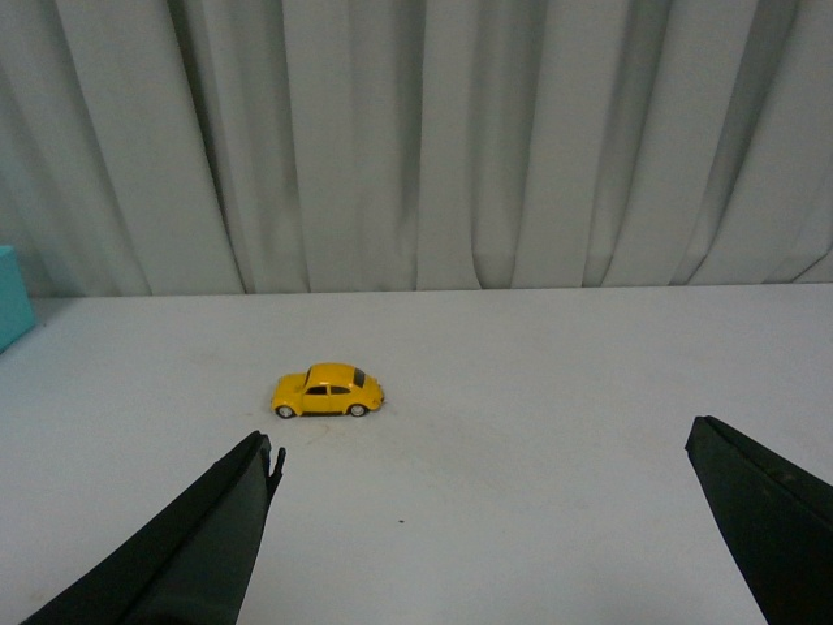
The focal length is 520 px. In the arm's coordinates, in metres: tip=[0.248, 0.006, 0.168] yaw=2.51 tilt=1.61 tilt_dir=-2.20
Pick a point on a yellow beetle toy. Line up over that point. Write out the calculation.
Yellow beetle toy: at (329, 391)
Going straight down, the gripper lands: below the picture
Error right in the picture ≈ -0.091 m
Error up in the picture ≈ 0.301 m
Picture right, in the arm's axes = (cos(yaw), sin(yaw)) = (cos(2.51), sin(2.51)) = (-0.807, 0.590)
Picture up, in the arm's axes = (-sin(yaw), cos(yaw)) = (-0.590, -0.807)
Move = error right × picture right + error up × picture up = -0.091 × (-0.807, 0.590) + 0.301 × (-0.590, -0.807) = (-0.104, -0.297) m
Goal = tip + move = (0.248, 0.006) + (-0.104, -0.297) = (0.144, -0.291) m
Distance to move = √((-0.104)² + (-0.297)²) = 0.315 m
Lined up before moving (within 0.02 m)? 0.315 ≥ 0.02, so no
